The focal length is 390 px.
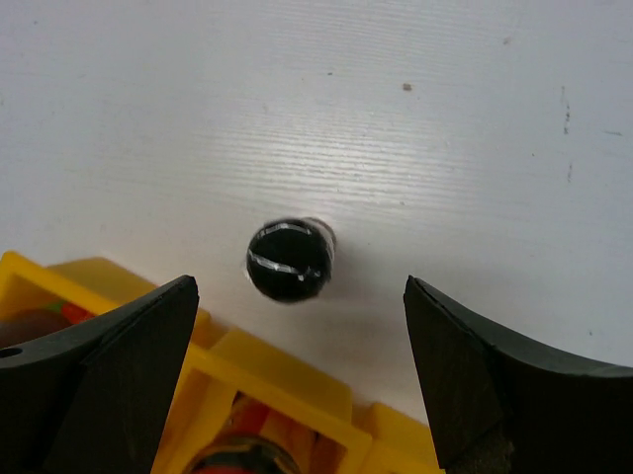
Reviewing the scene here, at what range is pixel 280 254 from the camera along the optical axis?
0.18 meters

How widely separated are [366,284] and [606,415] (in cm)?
23.6

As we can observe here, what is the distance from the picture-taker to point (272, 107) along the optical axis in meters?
0.28

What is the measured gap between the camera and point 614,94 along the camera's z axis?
0.856ft

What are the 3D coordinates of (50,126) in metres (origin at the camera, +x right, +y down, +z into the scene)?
(-0.208, -0.091, 0.299)

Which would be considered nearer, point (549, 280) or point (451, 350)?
point (451, 350)

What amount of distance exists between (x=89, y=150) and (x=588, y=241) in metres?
0.38

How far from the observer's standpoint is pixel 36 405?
2.54 inches

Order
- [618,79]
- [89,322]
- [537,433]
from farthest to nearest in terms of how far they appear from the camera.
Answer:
[618,79] > [89,322] > [537,433]

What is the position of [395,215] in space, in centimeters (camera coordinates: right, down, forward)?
(5.6, -2.0, 28.0)

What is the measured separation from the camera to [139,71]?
290 mm

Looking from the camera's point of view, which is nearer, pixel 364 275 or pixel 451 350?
pixel 451 350

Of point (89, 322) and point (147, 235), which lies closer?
point (89, 322)

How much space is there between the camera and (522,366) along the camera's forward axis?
0.219 feet

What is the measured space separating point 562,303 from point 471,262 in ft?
0.23

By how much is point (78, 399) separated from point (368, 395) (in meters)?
0.25

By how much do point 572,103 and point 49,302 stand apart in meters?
0.37

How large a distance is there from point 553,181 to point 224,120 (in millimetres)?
240

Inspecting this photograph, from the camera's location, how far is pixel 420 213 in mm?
278

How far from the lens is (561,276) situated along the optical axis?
272 mm

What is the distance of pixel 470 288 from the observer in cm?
27.9

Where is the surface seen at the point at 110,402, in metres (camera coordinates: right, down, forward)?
(-0.047, 0.036, 0.087)

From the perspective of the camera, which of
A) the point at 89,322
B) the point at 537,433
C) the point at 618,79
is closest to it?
the point at 537,433
